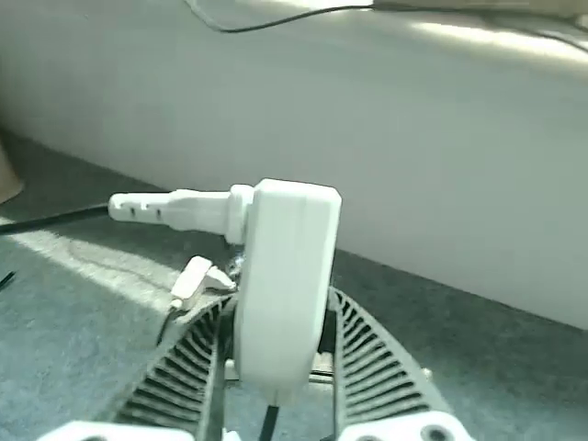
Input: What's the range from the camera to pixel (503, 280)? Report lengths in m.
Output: ~0.413 m
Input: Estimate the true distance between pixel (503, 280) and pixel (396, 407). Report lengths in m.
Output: ~0.377 m
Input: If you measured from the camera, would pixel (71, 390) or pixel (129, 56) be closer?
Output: pixel (71, 390)
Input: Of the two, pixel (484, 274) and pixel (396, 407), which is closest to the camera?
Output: pixel (396, 407)
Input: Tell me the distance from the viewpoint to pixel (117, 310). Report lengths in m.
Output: ~0.418 m
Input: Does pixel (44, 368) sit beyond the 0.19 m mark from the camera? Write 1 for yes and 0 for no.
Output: 1
